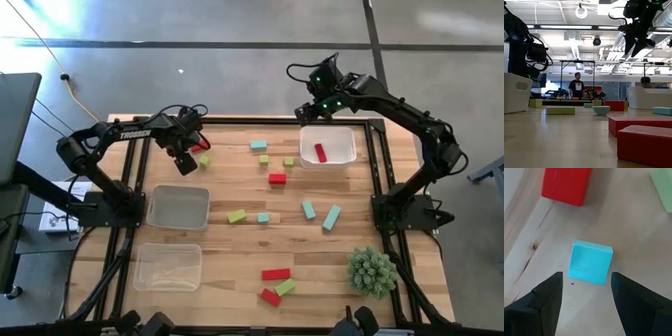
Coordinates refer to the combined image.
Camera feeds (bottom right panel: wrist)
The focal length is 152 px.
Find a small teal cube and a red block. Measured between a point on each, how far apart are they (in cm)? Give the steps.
Small teal cube: at (589, 263), depth ≈ 10.6 cm
Red block: at (567, 185), depth ≈ 9.4 cm
Gap across the image ≈ 5.1 cm
Depth gap = 10.6 - 9.4 = 1.2 cm
Straight-line distance = sqrt(gap across the image^2 + depth gap^2) = sqrt(5.1^2 + 1.2^2) = 5.2 cm
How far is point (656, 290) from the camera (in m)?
0.121
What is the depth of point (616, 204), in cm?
10.4
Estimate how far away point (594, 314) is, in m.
0.140
